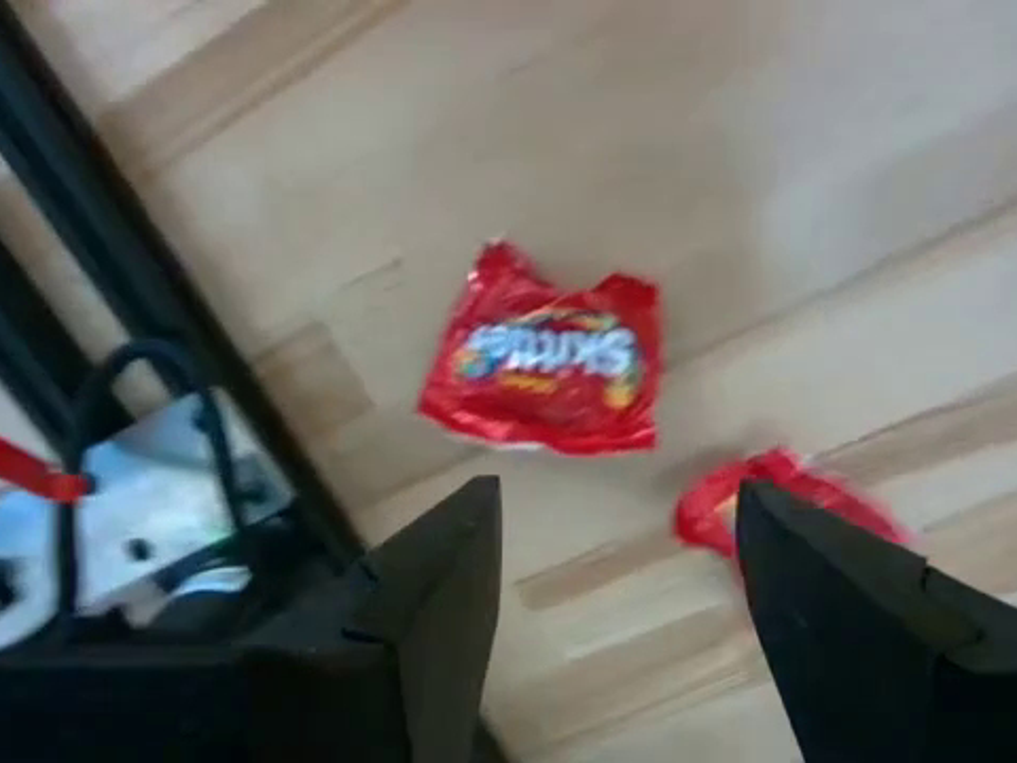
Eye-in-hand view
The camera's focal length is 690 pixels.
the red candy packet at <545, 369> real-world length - 75 millimetres
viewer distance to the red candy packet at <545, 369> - 222 millimetres
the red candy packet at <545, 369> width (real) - 52 millimetres
